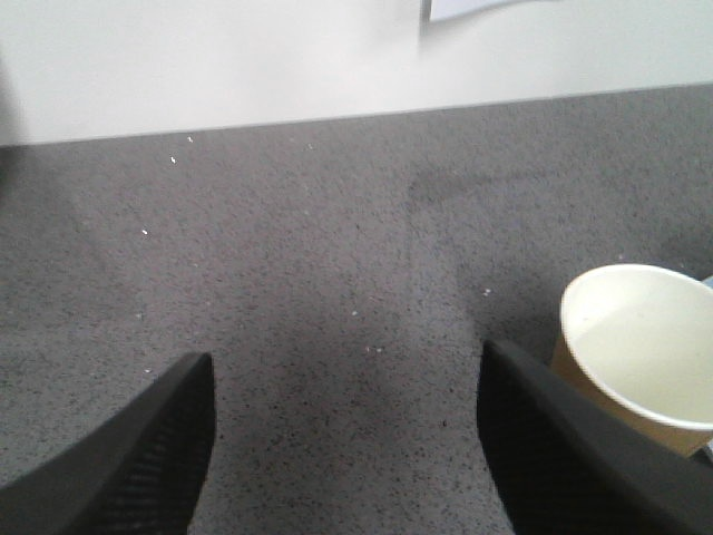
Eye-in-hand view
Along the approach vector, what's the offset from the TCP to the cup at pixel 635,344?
~6.7 in

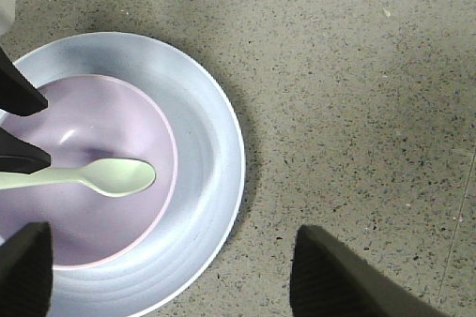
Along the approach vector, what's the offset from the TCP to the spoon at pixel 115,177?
~7.9 in

